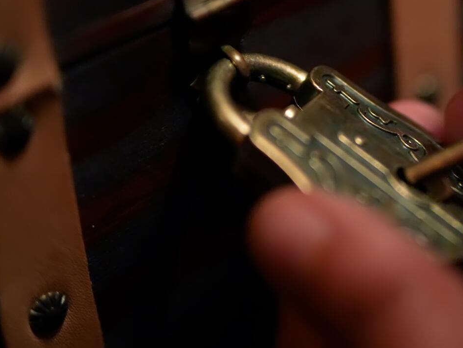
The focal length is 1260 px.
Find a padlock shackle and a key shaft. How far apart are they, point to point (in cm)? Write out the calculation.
Padlock shackle: pixel (257, 72), depth ≈ 26.5 cm
Key shaft: pixel (462, 149), depth ≈ 24.2 cm
Offset in the image plane ≈ 4.4 cm
Depth offset = 26.5 − 24.2 = 2.3 cm
Total distance = √(offset in the image plane² + depth offset²) = √(4.4² + 2.3²) = 5.0 cm
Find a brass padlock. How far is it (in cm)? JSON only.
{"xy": [347, 150], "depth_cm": 24.8}
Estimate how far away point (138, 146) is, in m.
0.255
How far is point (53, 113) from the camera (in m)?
0.236
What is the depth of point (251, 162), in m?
0.245
